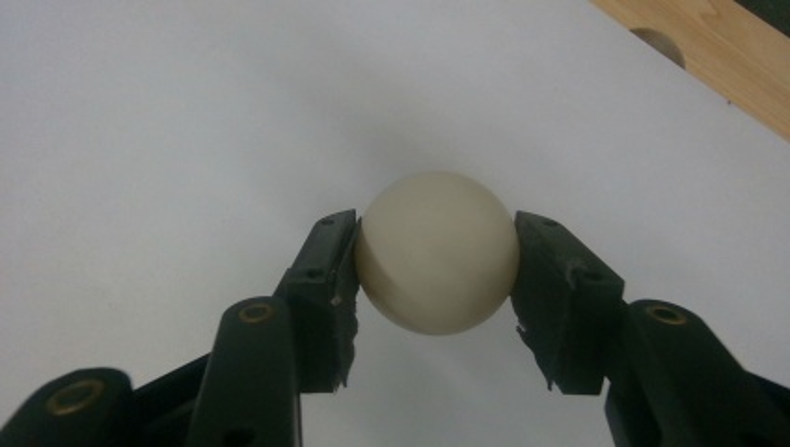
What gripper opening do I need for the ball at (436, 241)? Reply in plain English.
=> For the ball at (436, 241), the width is 38 millimetres.
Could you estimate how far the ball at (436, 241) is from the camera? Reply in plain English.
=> The z-distance from the camera to the ball at (436, 241) is 88 millimetres.
